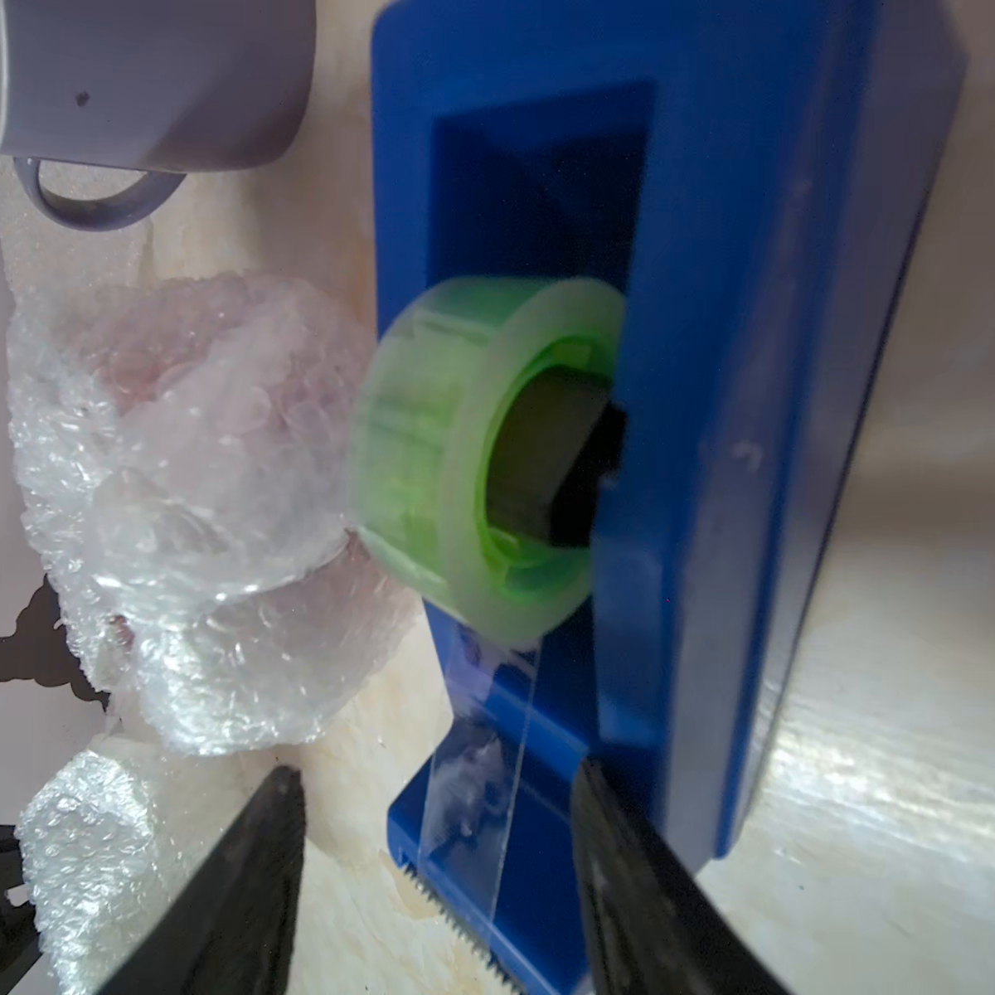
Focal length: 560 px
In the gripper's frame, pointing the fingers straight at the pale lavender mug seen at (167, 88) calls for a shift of 79 mm to the left and 110 mm up.
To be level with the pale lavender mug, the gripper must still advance 124 mm.
